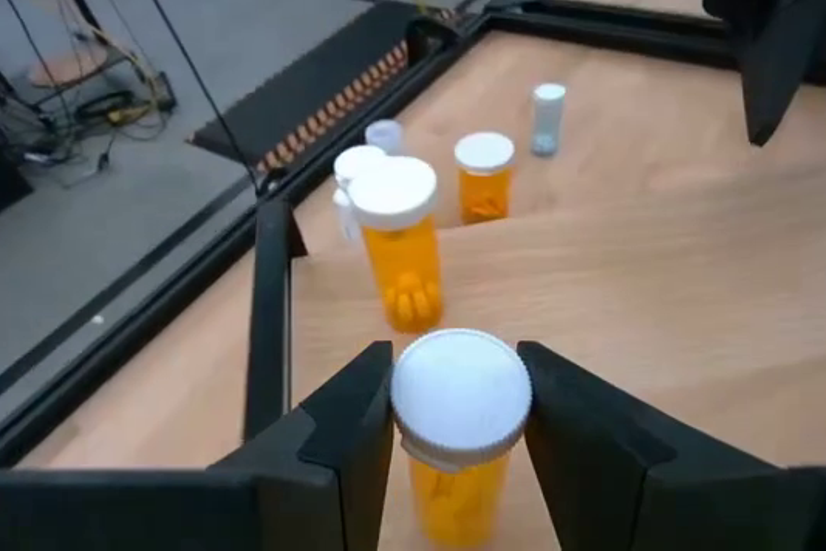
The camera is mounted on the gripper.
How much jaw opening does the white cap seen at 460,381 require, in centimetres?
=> 2.5 cm
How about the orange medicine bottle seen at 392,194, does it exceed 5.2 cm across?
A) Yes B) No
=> B)
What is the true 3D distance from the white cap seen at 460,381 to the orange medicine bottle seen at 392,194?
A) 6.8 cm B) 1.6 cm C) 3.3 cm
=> A)
